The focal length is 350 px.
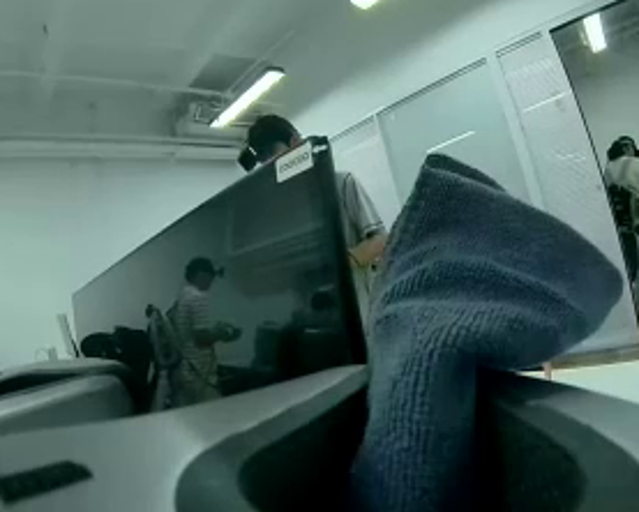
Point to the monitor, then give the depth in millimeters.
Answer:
(236,273), 177 millimeters

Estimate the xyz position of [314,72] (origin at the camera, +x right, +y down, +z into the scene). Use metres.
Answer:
(-0.125, -2.000, 3.563)

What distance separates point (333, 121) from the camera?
3.480 meters

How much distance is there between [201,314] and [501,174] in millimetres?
2583

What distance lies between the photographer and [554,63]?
1.797 m

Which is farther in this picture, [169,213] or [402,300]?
[169,213]

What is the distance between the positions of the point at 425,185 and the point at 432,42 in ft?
10.136

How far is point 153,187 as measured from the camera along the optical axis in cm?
427.0

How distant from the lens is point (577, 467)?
6.0cm

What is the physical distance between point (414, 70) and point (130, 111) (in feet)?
11.270

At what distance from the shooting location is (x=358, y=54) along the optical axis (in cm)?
307.6

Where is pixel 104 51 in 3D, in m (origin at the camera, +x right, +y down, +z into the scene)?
(-2.238, -1.872, 2.998)

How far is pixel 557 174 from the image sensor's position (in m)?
1.963

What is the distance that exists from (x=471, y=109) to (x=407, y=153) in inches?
28.08

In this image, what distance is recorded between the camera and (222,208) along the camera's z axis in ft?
0.590

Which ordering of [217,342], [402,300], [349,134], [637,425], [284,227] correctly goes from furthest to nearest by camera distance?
[349,134] → [217,342] → [284,227] → [402,300] → [637,425]

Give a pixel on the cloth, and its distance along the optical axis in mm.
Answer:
(455, 333), 81 mm

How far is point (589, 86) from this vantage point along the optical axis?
3.709 metres

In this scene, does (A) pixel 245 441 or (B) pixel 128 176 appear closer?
(A) pixel 245 441
